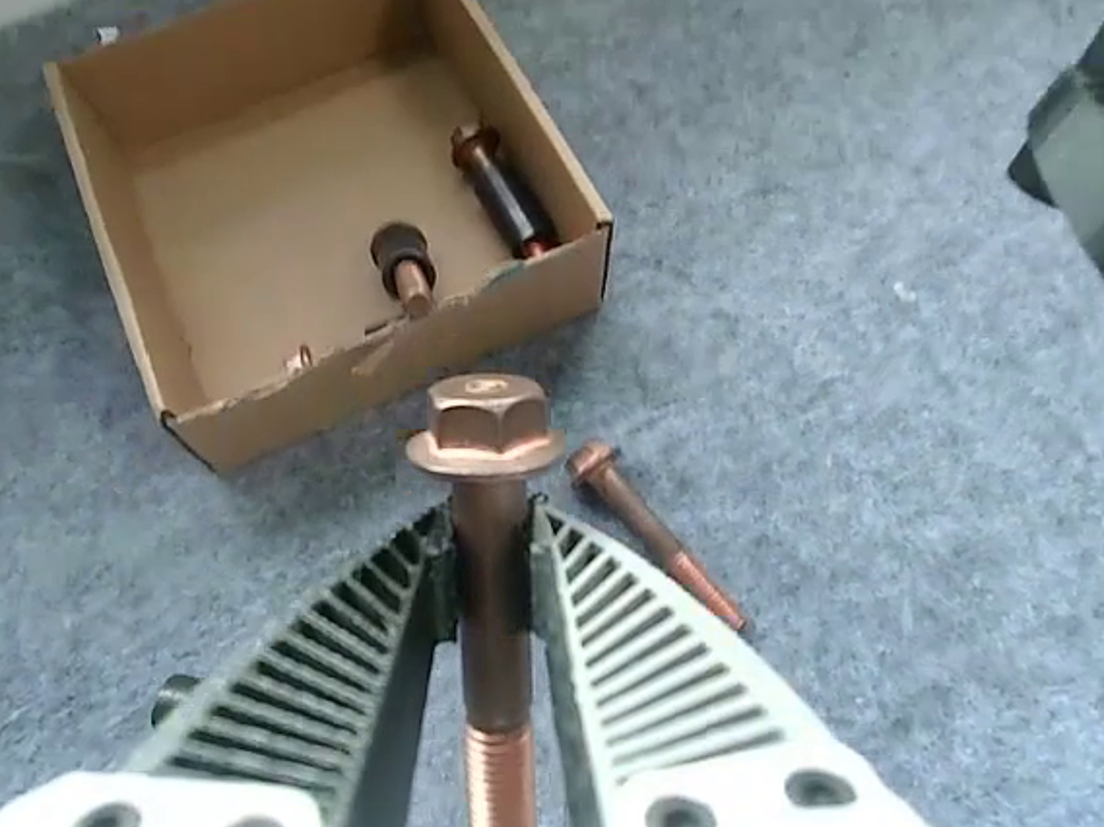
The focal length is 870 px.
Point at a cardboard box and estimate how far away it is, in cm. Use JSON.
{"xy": [245, 136], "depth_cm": 36.1}
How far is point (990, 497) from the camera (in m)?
0.288
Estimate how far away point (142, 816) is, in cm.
6.9
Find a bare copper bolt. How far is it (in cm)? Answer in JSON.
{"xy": [590, 466], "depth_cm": 28.3}
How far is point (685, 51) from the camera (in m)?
0.370
